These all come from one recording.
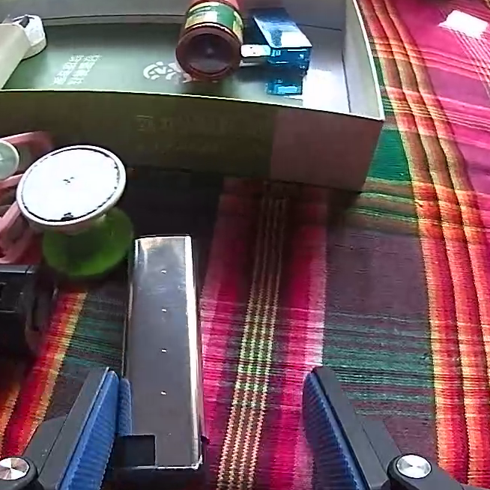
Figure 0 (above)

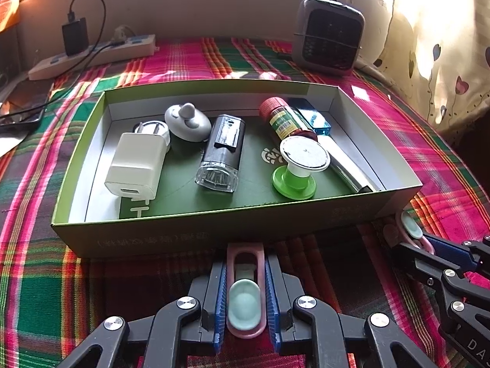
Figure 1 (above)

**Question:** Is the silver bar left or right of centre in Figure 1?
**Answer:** right

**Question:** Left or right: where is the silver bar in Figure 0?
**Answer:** left

